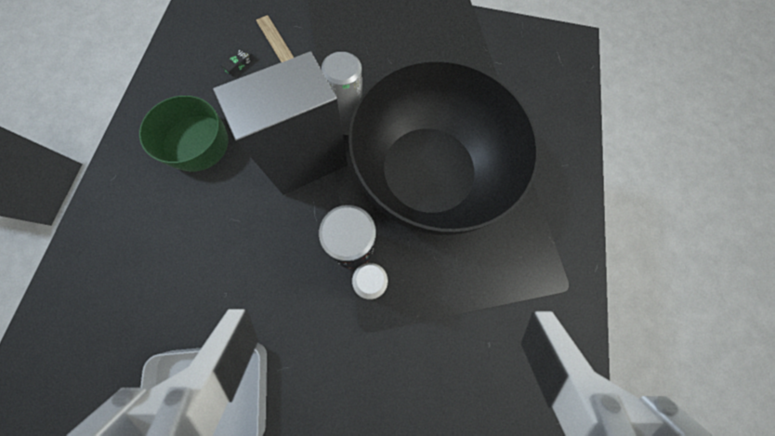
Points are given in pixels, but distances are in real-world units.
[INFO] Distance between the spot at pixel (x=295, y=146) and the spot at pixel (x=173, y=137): 10.9 inches
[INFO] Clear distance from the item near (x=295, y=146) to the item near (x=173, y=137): 2.6 inches
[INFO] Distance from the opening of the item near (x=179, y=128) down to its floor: 1.7 inches
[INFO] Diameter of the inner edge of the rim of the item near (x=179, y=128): 4.5 inches
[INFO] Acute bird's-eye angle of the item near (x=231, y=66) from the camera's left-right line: 50°
